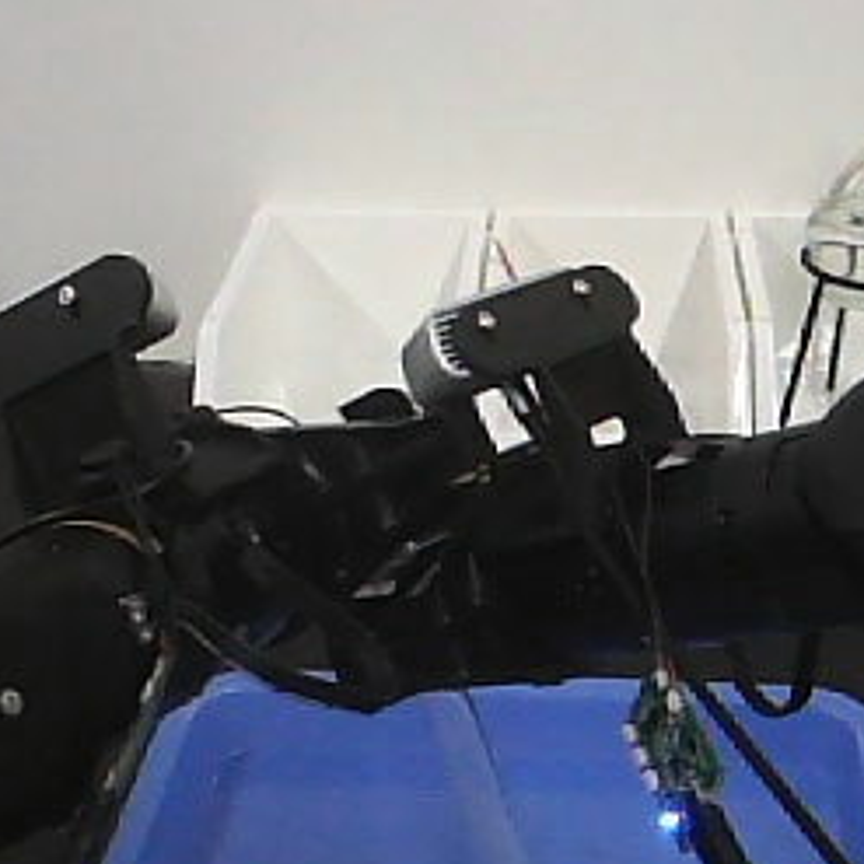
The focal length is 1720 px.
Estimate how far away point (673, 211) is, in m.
1.135
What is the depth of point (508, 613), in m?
0.517
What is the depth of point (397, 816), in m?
0.773
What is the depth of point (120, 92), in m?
1.104
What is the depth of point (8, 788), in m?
0.356
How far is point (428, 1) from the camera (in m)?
1.084
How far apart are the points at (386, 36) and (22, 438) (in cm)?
65.2
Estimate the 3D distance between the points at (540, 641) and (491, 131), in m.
0.648
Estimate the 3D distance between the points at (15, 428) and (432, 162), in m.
0.667
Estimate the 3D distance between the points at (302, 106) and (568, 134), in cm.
17.2
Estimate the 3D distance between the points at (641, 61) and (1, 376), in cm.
67.4
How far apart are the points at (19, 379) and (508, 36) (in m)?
0.657
